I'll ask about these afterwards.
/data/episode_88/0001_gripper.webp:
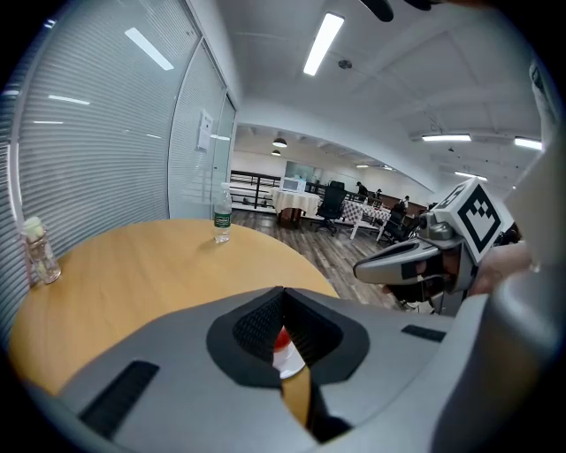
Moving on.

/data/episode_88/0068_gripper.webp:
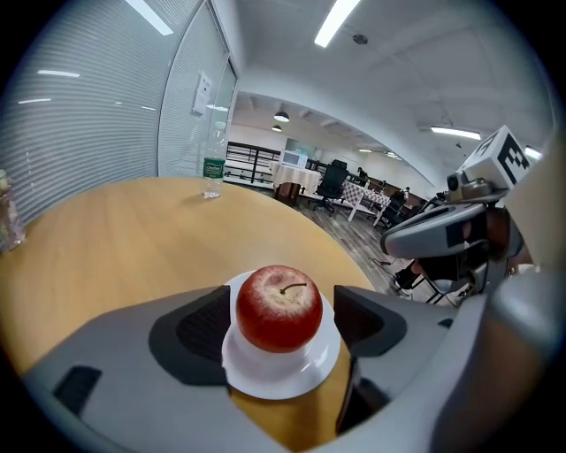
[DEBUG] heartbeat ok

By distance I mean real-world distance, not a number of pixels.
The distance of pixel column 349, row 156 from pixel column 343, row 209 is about 2.58 m.
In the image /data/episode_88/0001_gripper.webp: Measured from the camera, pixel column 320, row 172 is 4.67 m away.
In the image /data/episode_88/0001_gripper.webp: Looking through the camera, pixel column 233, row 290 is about 0.31 m away.
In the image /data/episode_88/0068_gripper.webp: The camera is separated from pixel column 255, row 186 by 3.09 m.
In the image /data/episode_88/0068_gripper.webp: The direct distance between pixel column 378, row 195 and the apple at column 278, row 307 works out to 3.29 m.
